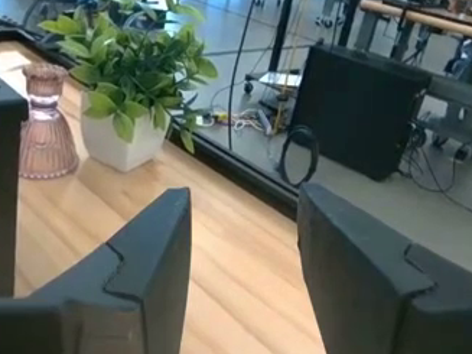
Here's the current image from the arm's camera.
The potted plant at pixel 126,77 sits 31 cm from the gripper's fingertips.
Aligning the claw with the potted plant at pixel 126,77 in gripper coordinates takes 8 cm left and 5 cm down.
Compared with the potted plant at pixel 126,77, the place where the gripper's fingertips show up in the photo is lower.
